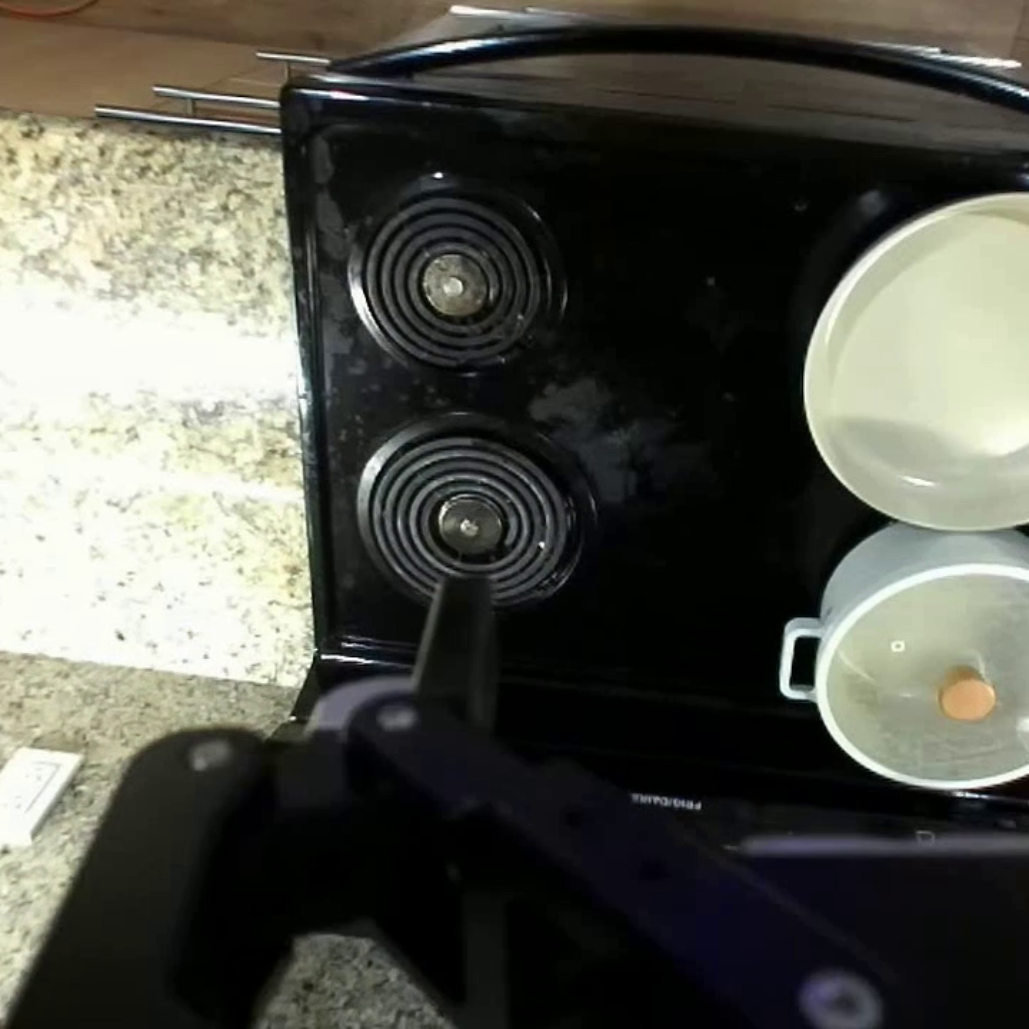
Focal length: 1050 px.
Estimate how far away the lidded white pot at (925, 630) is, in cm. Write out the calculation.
Real size ≈ 23.9 cm
Edge pixels: (931, 530), (931, 789)
Apparent size = 789 - 530 = 259 px
Depth = focal length × real size / apparent size = 1050 × 23.9 / 259 = 96.9 cm
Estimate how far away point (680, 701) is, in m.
1.065
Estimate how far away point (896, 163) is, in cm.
80.3
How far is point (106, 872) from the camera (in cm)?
9.0
